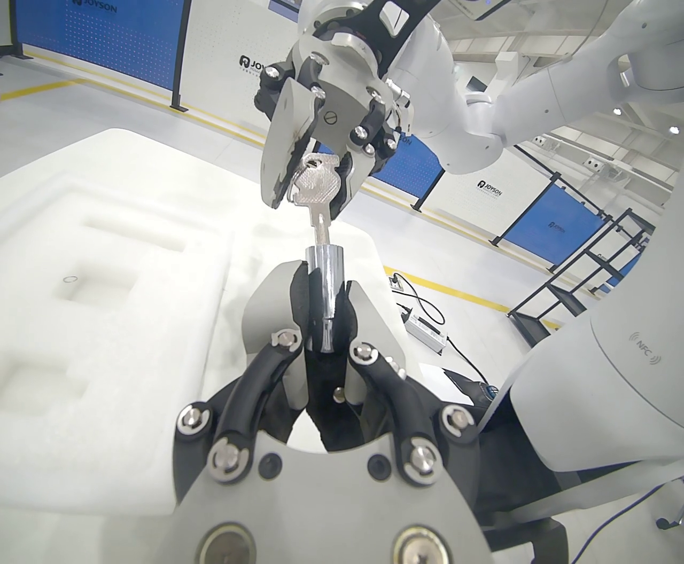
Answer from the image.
- farther one between the lock near (325, 288) and the point at (409, 307): The point at (409, 307).
- sensor-to-key near (316, 185) distance: 131 mm.
- nearer item, the point at (146, 237) vs the point at (375, 89): The point at (375, 89).
- the point at (512, 415) or the point at (559, 484) farther away: The point at (512, 415).
- the point at (559, 484) distance from the lock near (325, 288): 533 mm.
- further back: the point at (436, 209) or the point at (277, 446): The point at (436, 209).
